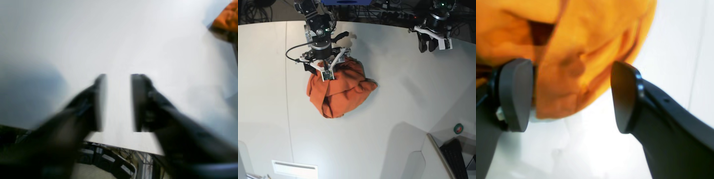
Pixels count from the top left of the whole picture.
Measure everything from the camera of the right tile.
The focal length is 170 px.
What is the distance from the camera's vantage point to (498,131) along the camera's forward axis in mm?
84

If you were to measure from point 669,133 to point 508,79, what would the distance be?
73mm

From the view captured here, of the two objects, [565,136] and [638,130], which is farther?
[565,136]

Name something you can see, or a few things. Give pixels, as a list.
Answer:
- t-shirt [557, 38]

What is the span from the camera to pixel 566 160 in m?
0.168

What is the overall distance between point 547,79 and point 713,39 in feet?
0.741

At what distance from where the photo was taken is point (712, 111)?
0.234 meters

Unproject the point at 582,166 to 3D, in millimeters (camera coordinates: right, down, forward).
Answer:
(-14, 79, 173)

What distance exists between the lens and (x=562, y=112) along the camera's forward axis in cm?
14.7

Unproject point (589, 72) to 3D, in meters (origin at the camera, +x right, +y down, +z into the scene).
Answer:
(-0.006, -0.015, 0.149)

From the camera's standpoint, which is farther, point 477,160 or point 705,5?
point 705,5

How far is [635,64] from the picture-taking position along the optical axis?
19.8 centimetres

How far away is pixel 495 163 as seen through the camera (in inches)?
5.64

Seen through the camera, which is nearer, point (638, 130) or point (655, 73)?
point (638, 130)

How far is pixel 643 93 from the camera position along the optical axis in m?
0.084

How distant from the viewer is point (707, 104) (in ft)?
0.760

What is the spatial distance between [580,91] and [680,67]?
13.8cm

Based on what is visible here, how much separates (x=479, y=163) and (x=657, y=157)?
80 millimetres
